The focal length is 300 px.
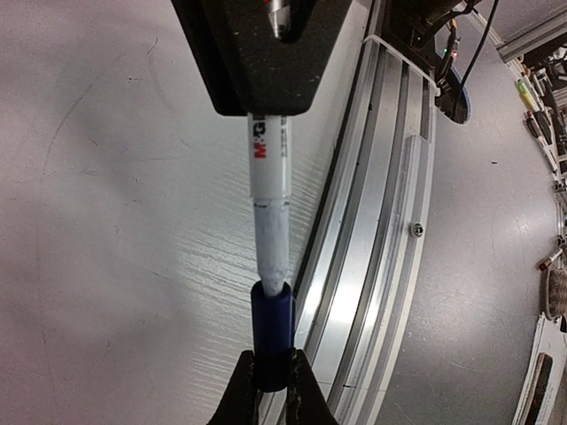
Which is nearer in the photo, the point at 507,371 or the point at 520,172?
the point at 507,371

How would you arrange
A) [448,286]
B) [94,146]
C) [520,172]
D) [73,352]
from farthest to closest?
1. [520,172]
2. [448,286]
3. [94,146]
4. [73,352]

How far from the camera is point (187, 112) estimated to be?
17.5cm

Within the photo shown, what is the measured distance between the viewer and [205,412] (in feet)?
0.477

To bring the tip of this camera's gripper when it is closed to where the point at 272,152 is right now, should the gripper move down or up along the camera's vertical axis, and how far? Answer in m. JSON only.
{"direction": "up", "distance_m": 0.064}

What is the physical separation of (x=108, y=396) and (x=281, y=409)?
0.332ft

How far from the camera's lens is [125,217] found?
0.151 m

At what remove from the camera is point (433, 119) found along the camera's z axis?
0.833 ft

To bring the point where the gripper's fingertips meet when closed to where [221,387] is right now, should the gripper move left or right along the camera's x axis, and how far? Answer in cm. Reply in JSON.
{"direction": "left", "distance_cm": 3.2}

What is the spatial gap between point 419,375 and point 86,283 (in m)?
0.240

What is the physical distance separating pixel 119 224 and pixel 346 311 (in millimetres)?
145

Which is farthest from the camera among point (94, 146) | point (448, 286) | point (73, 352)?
point (448, 286)

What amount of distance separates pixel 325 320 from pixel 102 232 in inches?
5.48

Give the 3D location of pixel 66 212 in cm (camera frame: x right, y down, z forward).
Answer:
(-11.4, 0.3, 13.7)

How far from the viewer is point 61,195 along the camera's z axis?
137 millimetres

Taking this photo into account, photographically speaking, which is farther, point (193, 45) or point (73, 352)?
point (73, 352)

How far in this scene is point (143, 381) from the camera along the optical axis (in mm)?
136

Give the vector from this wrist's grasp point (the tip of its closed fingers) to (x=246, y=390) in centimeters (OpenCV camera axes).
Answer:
(-0.8, -0.4, -2.6)

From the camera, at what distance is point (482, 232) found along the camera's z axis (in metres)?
0.257

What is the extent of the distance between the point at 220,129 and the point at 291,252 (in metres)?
0.089

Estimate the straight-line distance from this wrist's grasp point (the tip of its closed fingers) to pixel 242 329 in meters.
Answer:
0.076

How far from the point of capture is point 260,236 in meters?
0.072

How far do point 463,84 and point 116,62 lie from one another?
36.9 cm

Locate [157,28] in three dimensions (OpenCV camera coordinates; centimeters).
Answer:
(-8.4, -12.6, 17.6)

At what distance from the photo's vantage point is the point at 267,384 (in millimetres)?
82

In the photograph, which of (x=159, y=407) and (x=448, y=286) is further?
(x=448, y=286)

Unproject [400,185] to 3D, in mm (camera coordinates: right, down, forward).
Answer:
(95, -16, 217)
